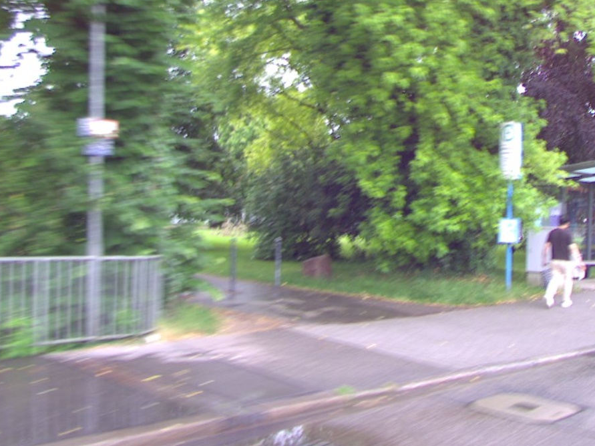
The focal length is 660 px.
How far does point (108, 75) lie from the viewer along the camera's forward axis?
8.73 meters

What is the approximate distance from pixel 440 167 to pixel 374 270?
10.6ft

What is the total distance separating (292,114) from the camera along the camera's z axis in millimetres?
29164

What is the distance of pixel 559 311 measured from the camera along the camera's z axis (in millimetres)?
11454

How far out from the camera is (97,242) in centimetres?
782

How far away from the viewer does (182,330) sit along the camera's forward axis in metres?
8.25

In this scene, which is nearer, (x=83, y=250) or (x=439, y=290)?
(x=83, y=250)

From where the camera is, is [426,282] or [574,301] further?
[426,282]

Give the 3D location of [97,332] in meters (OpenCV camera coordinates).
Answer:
(-2.34, 1.24, 7.78)

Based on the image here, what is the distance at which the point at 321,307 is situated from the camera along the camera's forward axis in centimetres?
1136

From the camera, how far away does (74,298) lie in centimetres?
740

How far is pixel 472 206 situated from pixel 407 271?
2.50 meters

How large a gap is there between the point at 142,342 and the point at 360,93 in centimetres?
709

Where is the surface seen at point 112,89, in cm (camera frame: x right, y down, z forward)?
(-231, -160, 834)

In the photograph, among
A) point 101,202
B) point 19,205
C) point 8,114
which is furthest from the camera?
point 8,114

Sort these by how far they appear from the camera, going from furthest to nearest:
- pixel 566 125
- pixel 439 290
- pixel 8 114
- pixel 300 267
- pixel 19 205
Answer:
pixel 566 125
pixel 300 267
pixel 439 290
pixel 8 114
pixel 19 205

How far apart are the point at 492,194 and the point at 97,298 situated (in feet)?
28.1

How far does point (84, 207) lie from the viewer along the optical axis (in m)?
7.87

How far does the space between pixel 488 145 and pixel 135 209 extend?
32.2 ft

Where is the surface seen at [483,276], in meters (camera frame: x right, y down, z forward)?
(4.25, 1.18, 15.01)

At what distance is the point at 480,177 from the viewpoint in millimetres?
13503

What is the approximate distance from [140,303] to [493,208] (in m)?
7.94

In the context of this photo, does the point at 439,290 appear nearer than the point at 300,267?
Yes
